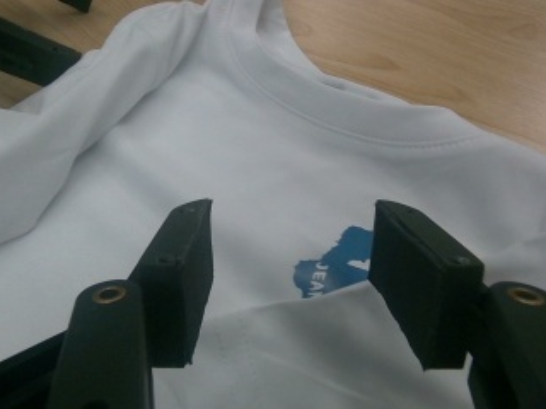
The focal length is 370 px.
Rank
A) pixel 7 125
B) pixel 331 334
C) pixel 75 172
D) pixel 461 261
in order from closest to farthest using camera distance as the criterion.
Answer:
pixel 461 261, pixel 331 334, pixel 7 125, pixel 75 172

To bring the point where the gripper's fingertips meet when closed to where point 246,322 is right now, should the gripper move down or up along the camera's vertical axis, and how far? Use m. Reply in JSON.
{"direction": "down", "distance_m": 0.032}

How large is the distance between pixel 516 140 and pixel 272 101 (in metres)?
0.103

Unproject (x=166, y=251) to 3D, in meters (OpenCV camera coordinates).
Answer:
(-0.021, 0.009, 0.073)

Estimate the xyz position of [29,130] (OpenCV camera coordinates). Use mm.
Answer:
(-92, -28, 137)

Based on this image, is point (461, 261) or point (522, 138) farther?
point (522, 138)

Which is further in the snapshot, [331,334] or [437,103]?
[437,103]

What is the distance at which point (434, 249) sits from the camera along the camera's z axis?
0.240 ft

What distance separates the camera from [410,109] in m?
0.141

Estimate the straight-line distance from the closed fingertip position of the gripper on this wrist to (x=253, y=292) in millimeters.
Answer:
30

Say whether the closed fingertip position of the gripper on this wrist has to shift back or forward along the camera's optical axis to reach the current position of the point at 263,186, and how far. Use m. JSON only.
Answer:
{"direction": "forward", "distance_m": 0.036}

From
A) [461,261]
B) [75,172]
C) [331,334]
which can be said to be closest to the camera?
[461,261]

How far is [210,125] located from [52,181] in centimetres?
7.0

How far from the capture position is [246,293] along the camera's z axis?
12.6cm

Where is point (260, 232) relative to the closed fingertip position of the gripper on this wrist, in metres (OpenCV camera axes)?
(-0.010, 0.004, 0.025)

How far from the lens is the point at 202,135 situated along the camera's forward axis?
16.5 cm

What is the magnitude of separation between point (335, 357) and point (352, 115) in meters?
0.092

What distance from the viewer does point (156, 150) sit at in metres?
0.163

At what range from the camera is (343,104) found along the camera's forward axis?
0.152 metres

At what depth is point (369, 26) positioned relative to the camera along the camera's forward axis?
0.198 m

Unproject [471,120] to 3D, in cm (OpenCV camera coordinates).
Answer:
(8.5, -3.6, 16.1)

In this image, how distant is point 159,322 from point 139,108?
0.136 metres

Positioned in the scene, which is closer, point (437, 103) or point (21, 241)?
point (21, 241)

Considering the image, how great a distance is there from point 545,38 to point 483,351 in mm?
186

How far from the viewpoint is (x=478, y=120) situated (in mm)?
161

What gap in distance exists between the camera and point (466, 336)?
7.0 centimetres

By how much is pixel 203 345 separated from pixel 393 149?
9.9 centimetres
